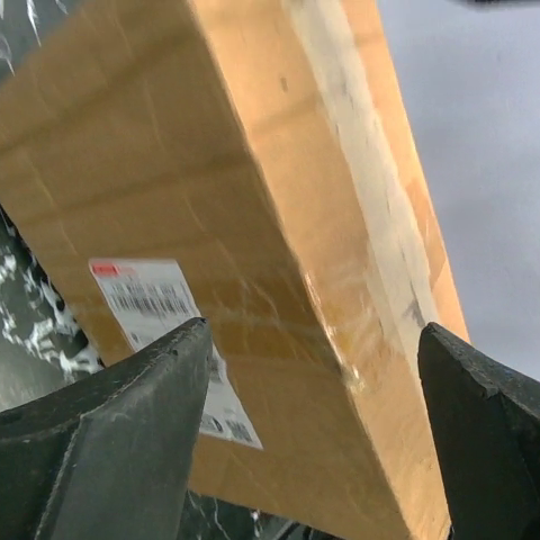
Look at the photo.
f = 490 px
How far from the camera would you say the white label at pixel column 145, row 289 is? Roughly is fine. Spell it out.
Twenty-four centimetres
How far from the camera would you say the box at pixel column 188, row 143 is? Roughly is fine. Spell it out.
Seventeen centimetres
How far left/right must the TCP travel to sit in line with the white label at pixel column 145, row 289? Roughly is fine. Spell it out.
Eight centimetres left
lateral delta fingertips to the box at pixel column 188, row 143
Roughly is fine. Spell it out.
Four centimetres left
